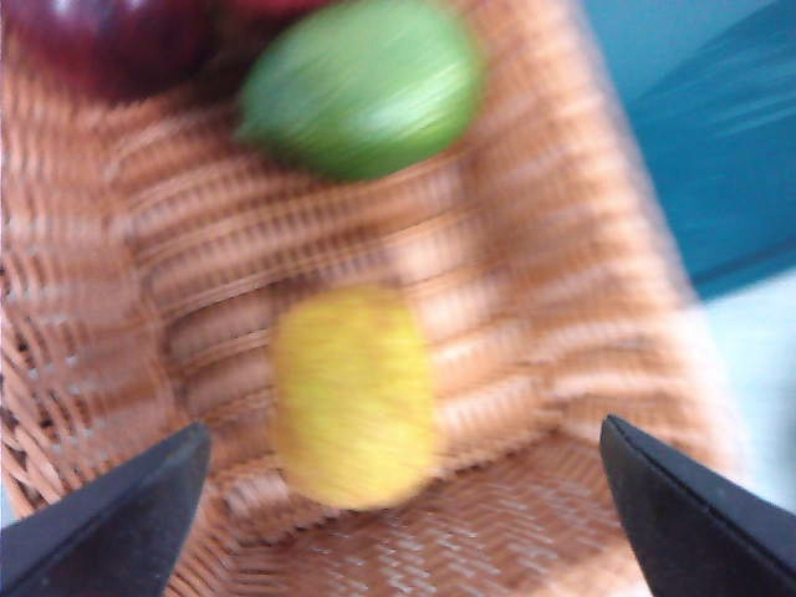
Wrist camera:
The dark purple fruit at <113, 42>: still ahead of the fingertips after they advance 10 cm in the direction they face?
Answer:
no
Does the end effector need a leftward or rightward shift to align with the green fruit at <362, 87>?
Answer:
left
What is the projected distance from the fingertips to the green fruit at <362, 87> along the approach direction, in centimeters? Round it.
Answer:
9 cm
Forward distance along the gripper's pointing direction, fingertips to the golden oval fruit at <355, 398>, in centimeters? Round it.
Answer:
4 cm
How far left or right of the fingertips is the dark purple fruit at <113, 42>, in centimeters? Round it.
Answer:
left: 9 cm
